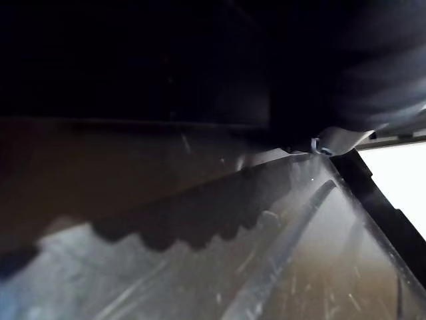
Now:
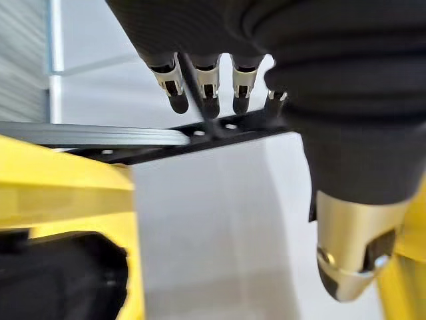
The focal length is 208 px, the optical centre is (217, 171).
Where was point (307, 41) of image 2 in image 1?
on the gripper
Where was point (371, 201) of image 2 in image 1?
on the gripper
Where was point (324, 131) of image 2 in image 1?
on the gripper
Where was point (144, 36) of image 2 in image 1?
on the gripper
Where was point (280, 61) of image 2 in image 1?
on the gripper
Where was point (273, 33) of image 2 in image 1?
on the gripper
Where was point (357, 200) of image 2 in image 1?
on the gripper
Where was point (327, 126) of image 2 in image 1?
on the gripper
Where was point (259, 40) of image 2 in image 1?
on the gripper
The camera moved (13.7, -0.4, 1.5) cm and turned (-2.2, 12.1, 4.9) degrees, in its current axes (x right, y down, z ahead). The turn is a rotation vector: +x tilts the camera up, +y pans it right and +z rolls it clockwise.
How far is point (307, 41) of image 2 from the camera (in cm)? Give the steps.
Match in image 1: it moves with the camera, so can't triangulate
Depth ≈ 5.0 cm
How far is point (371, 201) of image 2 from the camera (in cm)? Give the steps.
Match in image 1: it moves with the camera, so can't triangulate
Depth ≈ 6.9 cm
